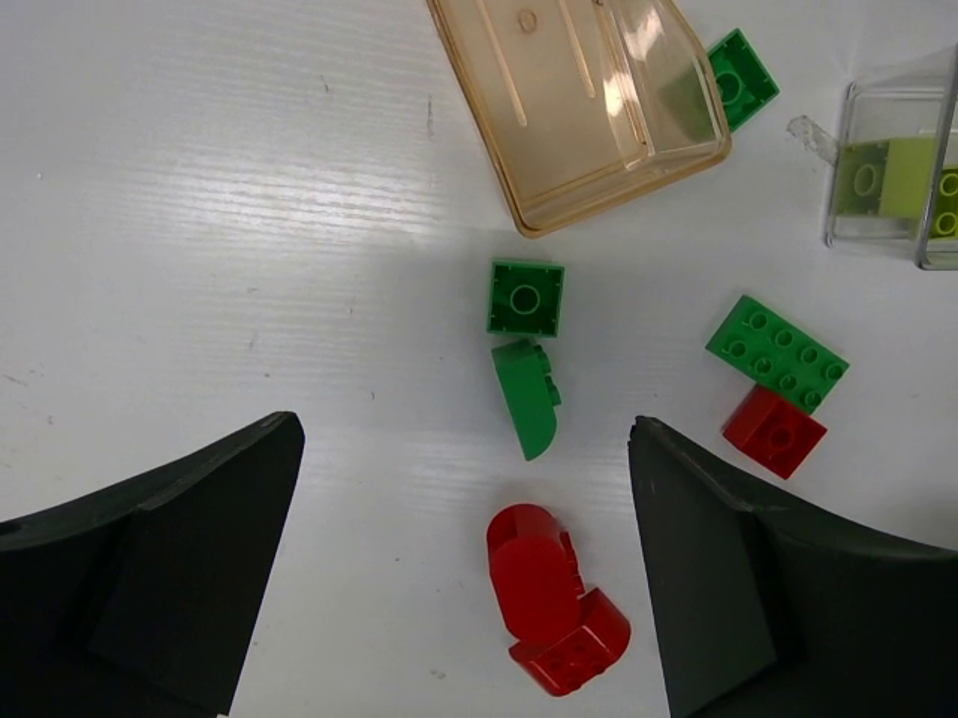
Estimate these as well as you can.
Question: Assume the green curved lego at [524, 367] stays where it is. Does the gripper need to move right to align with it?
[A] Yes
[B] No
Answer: [A] Yes

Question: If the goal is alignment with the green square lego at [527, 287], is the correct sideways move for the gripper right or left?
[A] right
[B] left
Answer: [A] right

